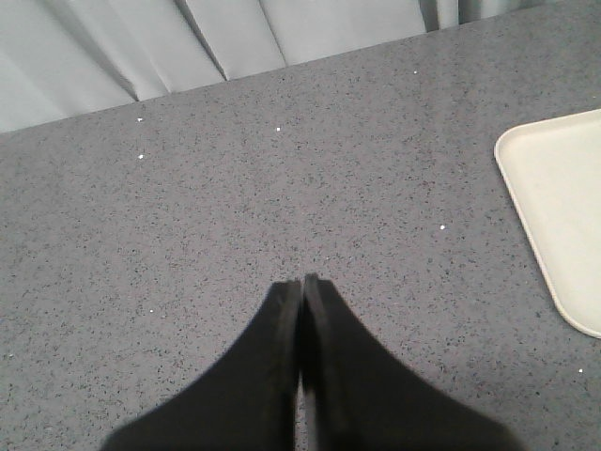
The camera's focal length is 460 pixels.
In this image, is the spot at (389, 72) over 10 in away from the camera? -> Yes
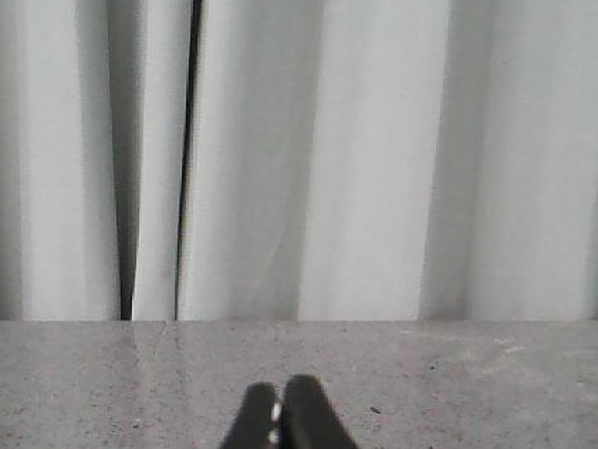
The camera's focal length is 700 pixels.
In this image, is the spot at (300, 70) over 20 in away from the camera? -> Yes
